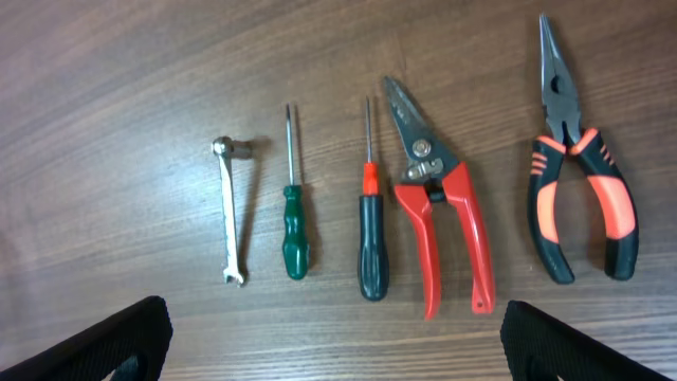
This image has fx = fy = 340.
In camera coordinates, the spot at (x=643, y=341) has a depth of 20.4 centimeters.
In the real scene, the spot at (x=643, y=341) and the spot at (x=85, y=348) are separated by 27.8 centimeters, point to point.
The spot at (x=447, y=80) and the spot at (x=121, y=171) sit about 31.6 centimeters from each other.
The distance between the camera and the spot at (x=447, y=80) comes out to 23.9 centimeters.
The depth at the spot at (x=614, y=54) is 20.7 centimeters.
The distance from the camera to the spot at (x=587, y=109) is 21.2 centimeters.
The estimated depth of the spot at (x=85, y=348) from the camera is 6.5 centimeters.
